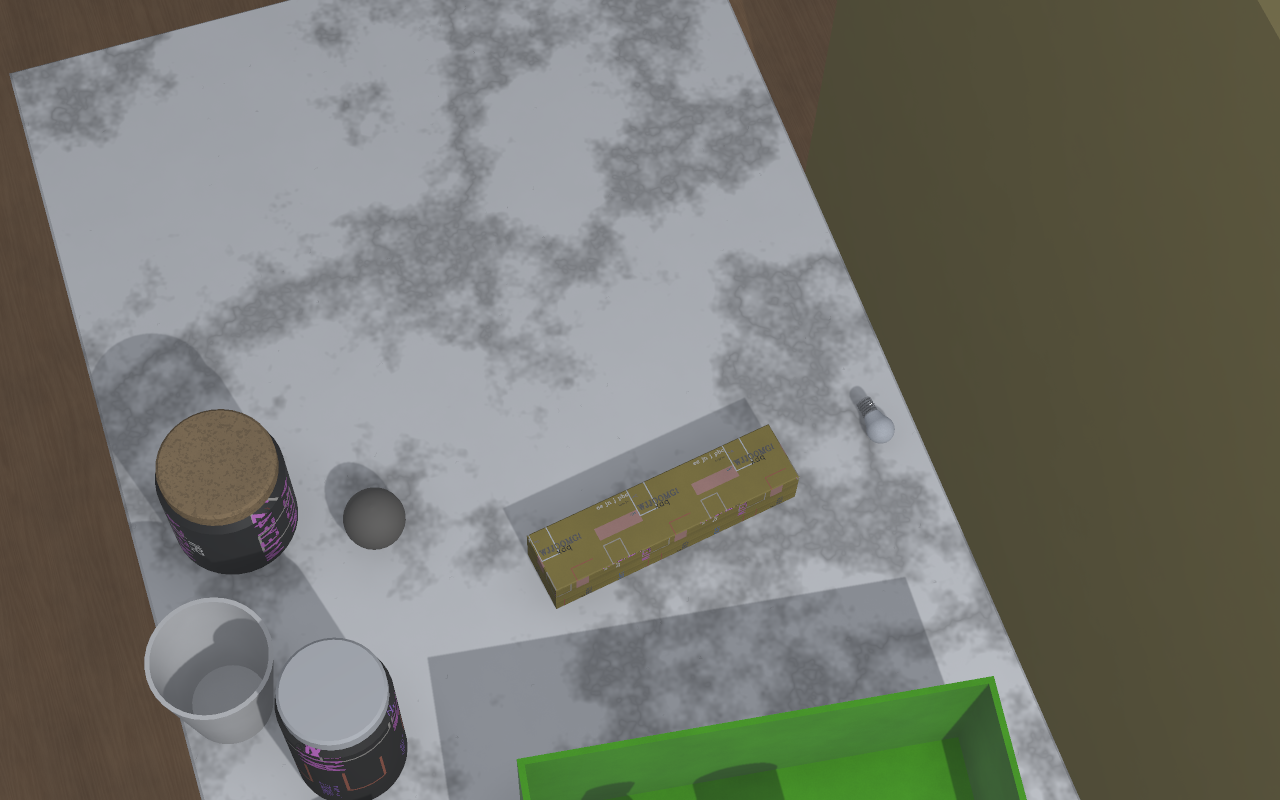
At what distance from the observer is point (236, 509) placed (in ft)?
4.527

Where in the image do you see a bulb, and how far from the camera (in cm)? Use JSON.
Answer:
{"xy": [876, 422], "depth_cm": 150.8}

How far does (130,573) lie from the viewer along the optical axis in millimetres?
2132

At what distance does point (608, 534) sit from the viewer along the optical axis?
144.7 centimetres

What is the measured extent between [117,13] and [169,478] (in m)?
1.176

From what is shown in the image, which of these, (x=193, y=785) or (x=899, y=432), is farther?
(x=193, y=785)

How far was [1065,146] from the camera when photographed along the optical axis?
1.548m

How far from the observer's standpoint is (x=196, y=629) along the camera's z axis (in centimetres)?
138.2

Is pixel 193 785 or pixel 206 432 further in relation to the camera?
pixel 193 785

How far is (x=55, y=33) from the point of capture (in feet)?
7.888

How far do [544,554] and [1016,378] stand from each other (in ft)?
1.751

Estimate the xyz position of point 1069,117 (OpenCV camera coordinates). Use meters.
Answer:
(0.307, -0.202, 1.526)

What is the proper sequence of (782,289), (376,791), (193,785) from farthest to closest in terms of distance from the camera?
(193,785), (782,289), (376,791)

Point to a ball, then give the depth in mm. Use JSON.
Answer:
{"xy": [374, 518], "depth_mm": 1443}

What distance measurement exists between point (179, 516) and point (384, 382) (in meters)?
0.202

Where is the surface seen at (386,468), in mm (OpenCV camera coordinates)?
(-179, 48, 1504)

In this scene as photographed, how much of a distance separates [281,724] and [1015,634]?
2.964ft

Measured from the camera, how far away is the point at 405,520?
146.6 cm

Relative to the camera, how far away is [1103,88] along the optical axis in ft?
4.775
